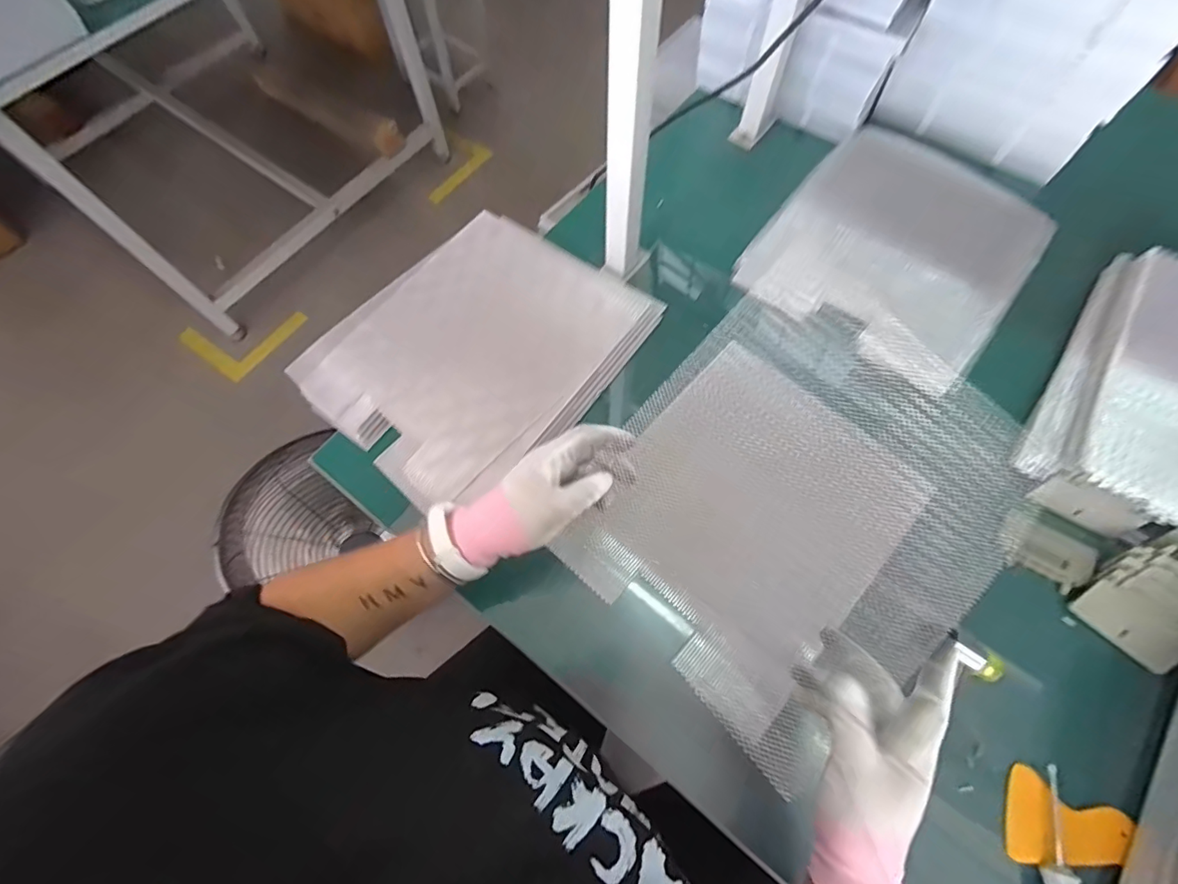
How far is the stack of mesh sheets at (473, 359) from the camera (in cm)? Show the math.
Edge pixels: (382, 470), (626, 282)
Real size ~ 37.7 cm
Apparent size = sqrt((626 - 382)**2 + (470 - 282)**2) = 308 px
Focal length ~ 500 px
Depth = focal length * real size / apparent size = 500 * 37.7 / 308 = 61.2 cm
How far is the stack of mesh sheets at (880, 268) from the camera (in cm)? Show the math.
Edge pixels: (792, 194), (1005, 313)
Real size ~ 31.0 cm
Apparent size = sqrt((1005 - 792)**2 + (313 - 194)**2) = 244 px
Depth = focal length * real size / apparent size = 500 * 31.0 / 244 = 63.5 cm
